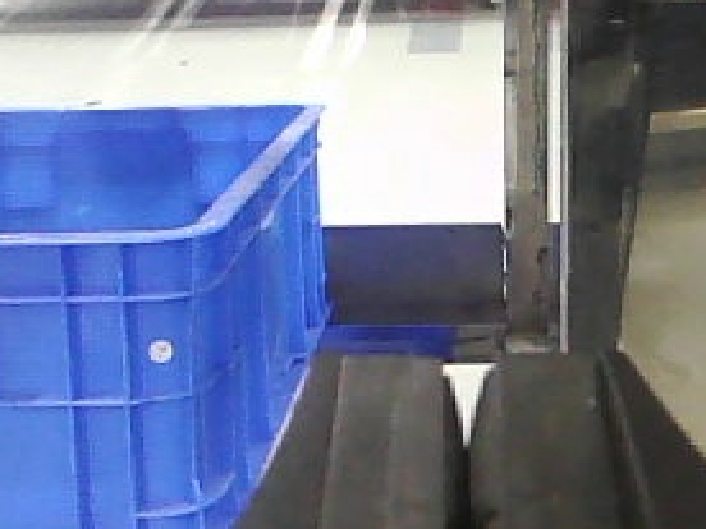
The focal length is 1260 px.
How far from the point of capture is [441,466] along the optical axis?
9.5 cm

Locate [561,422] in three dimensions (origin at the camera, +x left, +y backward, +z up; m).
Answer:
(-0.016, -0.100, -0.012)

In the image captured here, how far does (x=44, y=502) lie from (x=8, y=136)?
0.410 meters

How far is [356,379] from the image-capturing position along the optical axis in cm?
10.9

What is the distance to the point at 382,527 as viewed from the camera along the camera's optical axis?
88 millimetres

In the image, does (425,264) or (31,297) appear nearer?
(31,297)

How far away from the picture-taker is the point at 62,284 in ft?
1.944

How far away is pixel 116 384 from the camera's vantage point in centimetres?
60.1

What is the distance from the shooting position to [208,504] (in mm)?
615

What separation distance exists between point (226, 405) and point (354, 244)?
1.205 ft

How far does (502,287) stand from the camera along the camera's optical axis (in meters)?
0.978

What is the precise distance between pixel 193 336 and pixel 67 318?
5.7 centimetres

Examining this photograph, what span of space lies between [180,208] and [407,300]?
0.627 ft

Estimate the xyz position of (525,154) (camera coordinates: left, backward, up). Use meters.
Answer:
(-0.123, -0.892, 0.078)

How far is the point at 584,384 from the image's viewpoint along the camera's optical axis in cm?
10.6

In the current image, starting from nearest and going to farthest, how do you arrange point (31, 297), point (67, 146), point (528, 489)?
1. point (528, 489)
2. point (31, 297)
3. point (67, 146)

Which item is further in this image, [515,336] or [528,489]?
[515,336]

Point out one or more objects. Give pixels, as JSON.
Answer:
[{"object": "steel post", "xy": [699, 52]}]
